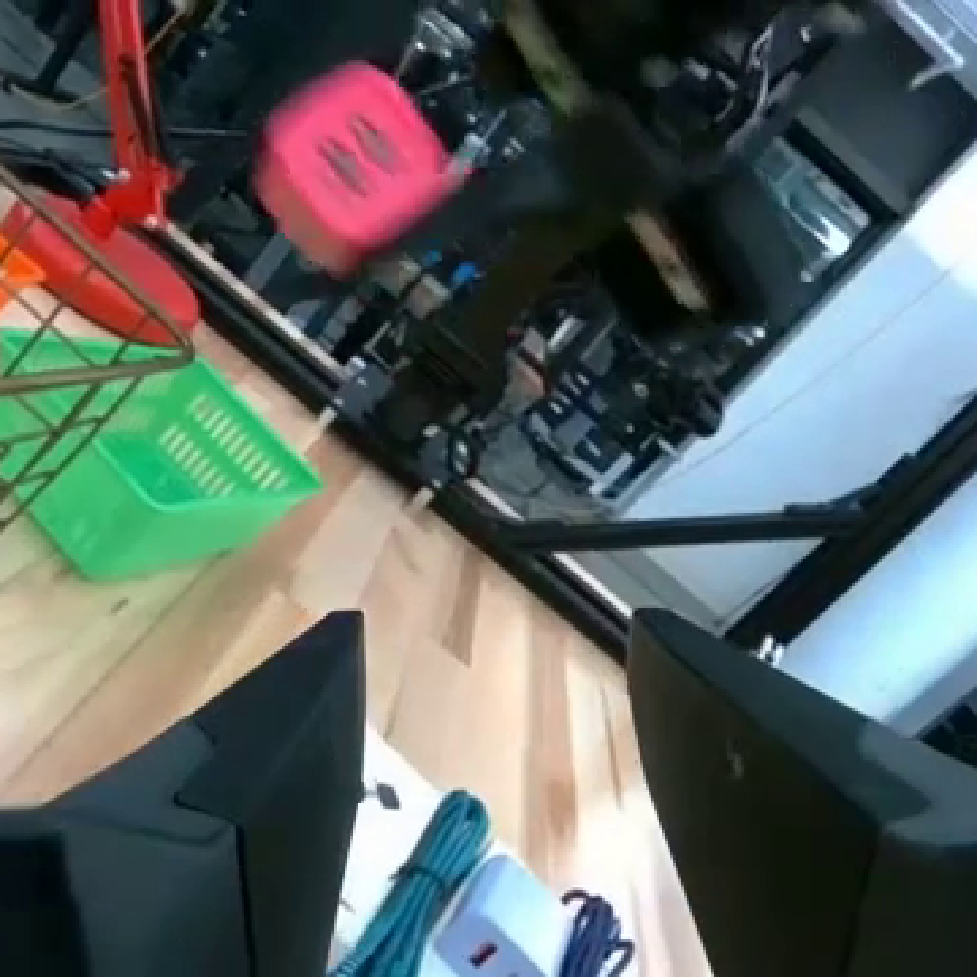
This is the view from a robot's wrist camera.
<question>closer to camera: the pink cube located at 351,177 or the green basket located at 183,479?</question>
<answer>The pink cube is closest.</answer>
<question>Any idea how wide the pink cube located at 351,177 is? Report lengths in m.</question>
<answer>Approximately 0.041 metres.</answer>
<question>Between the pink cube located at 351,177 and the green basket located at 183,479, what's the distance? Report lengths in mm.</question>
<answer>325 millimetres or so.</answer>
